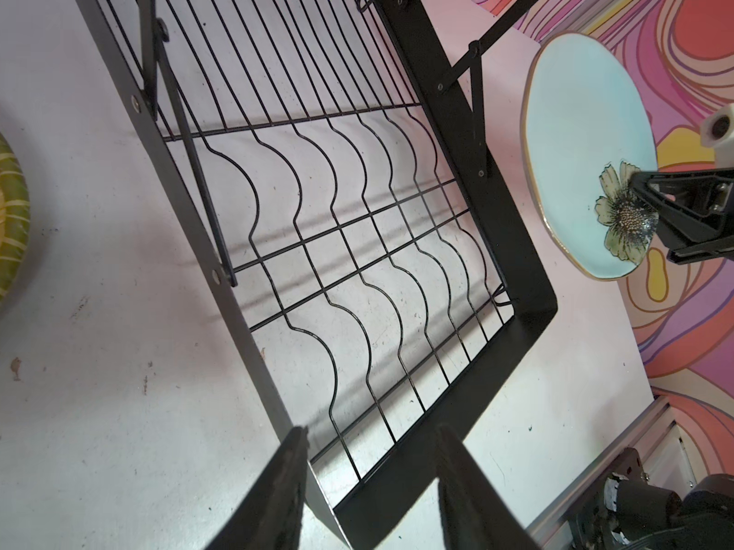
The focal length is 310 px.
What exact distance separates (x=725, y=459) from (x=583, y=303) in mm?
371

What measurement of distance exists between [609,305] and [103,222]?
68.4cm

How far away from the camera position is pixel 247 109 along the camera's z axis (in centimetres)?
24.0

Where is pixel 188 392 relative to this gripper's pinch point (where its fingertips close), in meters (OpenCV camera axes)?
(-0.111, 0.018, 0.099)

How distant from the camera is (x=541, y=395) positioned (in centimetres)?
37.8

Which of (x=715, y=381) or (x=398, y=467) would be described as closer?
(x=398, y=467)

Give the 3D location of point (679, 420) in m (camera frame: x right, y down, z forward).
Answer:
(0.581, 0.252, 0.566)

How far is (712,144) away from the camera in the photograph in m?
0.304

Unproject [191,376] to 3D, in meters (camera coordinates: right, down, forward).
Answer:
(-0.110, 0.060, 0.197)

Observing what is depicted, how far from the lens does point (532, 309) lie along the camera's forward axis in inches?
13.03

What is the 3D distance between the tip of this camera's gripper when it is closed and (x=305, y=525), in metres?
0.163

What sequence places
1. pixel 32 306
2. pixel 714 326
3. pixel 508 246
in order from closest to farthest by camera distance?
pixel 32 306 → pixel 508 246 → pixel 714 326

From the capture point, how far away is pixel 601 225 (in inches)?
10.76

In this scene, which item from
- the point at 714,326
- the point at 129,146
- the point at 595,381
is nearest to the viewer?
the point at 129,146

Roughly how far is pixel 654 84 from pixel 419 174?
0.580m

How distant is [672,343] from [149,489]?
792 millimetres

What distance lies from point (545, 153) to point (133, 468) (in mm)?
328

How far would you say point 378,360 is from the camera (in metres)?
0.256

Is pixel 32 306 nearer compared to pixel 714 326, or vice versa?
pixel 32 306

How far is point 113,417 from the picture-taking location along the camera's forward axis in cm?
17.4

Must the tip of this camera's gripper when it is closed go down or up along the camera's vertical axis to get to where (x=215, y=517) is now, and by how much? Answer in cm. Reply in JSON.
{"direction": "down", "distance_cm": 8.7}

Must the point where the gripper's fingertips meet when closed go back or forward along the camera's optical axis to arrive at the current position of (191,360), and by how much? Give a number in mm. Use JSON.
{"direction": "forward", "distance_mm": 104}

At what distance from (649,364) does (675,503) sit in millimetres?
335

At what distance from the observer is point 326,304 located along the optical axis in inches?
9.47

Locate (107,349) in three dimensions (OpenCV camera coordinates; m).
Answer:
(-0.148, 0.040, 0.179)

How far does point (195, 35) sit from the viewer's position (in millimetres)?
235
